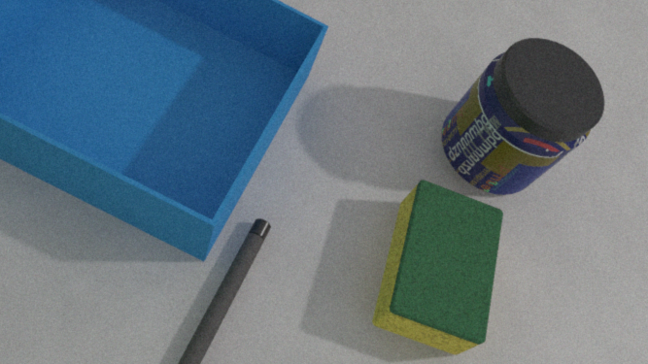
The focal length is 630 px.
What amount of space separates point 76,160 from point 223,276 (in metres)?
0.117

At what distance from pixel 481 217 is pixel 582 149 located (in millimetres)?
162

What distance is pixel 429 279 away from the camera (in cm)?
40.1

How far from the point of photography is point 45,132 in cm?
41.7

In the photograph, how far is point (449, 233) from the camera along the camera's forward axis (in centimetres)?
42.0

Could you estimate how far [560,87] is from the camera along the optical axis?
0.425 m

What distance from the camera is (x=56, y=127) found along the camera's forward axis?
42.0 centimetres

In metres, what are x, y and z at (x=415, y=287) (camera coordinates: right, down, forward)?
(0.057, 0.066, 0.396)

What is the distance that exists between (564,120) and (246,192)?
21.8 centimetres

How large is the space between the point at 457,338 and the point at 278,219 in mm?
140

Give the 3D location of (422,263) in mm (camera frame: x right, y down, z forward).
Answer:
(62, 52, 405)

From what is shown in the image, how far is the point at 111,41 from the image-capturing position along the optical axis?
46.0 cm

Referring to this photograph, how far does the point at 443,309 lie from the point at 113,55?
0.949ft

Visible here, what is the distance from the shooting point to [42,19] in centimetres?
45.3

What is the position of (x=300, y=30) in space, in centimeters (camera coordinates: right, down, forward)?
(-1.7, -10.9, 45.2)

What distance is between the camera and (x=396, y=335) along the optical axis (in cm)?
42.2

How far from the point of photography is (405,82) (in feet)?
1.703
